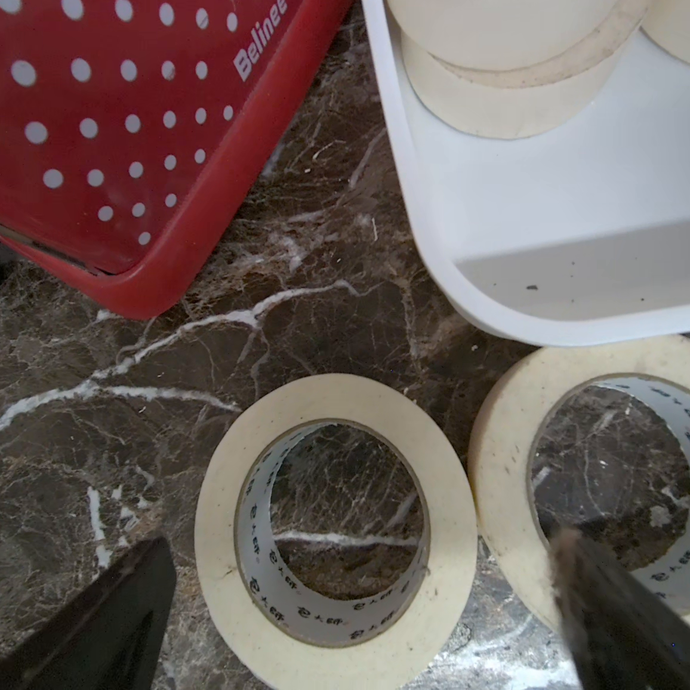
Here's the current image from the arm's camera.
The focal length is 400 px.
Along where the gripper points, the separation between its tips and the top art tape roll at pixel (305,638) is 2.6 centimeters.
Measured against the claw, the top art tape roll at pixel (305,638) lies left.
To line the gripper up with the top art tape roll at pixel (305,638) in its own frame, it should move 2.2 centimeters to the left and 8.2 centimeters down.
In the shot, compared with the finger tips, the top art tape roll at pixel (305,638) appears lower.
